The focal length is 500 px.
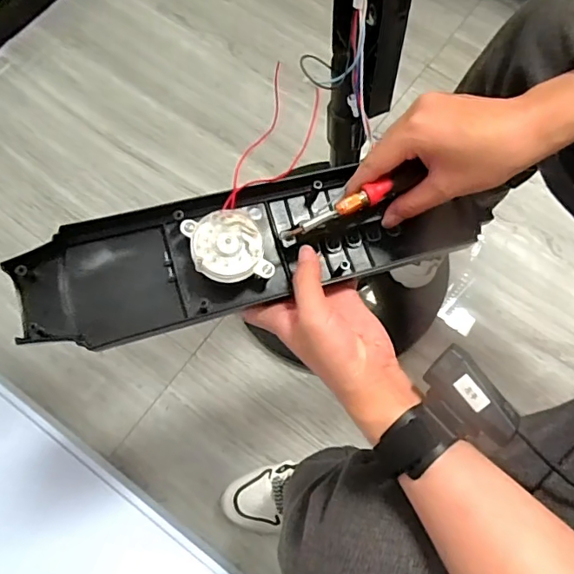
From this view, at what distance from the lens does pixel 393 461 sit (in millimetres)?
400

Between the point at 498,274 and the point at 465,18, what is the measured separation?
63.9 centimetres

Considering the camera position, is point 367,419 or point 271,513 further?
point 271,513

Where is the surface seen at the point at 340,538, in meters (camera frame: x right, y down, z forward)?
(0.039, 0.179, 0.356)

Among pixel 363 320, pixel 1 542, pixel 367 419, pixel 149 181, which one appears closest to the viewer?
pixel 367 419

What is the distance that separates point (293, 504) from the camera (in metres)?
0.468

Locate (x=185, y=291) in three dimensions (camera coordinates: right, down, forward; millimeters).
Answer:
(-75, 3, 385)

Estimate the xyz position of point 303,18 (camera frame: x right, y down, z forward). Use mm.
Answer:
(39, -605, 1126)

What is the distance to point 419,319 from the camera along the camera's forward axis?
0.892 m

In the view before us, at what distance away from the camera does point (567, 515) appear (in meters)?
0.333

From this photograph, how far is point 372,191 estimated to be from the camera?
36.1 centimetres

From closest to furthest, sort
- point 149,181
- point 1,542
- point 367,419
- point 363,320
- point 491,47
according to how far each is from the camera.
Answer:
1. point 367,419
2. point 363,320
3. point 491,47
4. point 1,542
5. point 149,181

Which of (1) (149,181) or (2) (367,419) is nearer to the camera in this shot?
(2) (367,419)

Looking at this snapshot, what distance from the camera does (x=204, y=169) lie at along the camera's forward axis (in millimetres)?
1037

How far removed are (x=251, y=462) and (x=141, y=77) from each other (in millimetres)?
826

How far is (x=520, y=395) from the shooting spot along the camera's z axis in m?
0.850

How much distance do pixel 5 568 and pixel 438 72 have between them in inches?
44.96

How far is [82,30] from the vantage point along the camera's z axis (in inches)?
45.61

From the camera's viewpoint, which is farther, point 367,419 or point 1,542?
point 1,542

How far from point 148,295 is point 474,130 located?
259 mm

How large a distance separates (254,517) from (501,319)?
546 mm

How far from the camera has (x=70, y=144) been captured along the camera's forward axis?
3.515 feet

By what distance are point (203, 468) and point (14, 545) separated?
27.8 cm
